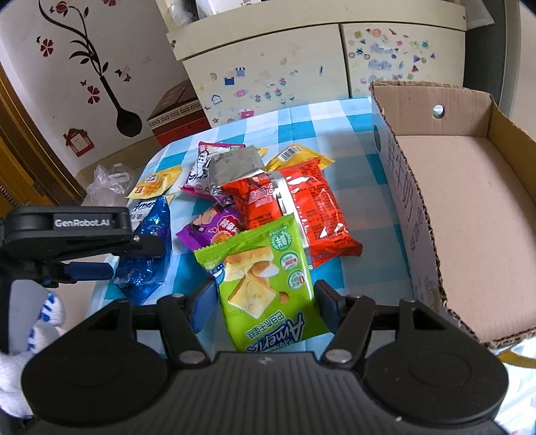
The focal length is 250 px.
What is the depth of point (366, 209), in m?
0.23
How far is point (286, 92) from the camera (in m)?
0.39
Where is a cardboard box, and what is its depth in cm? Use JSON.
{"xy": [462, 174], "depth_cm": 20.9}
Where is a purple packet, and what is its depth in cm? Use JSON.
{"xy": [210, 228], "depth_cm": 22.9}
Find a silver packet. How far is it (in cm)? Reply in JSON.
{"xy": [234, 167], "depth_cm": 24.3}
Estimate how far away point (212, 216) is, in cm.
23.7
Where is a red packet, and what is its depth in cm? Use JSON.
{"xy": [315, 210], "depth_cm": 19.3}
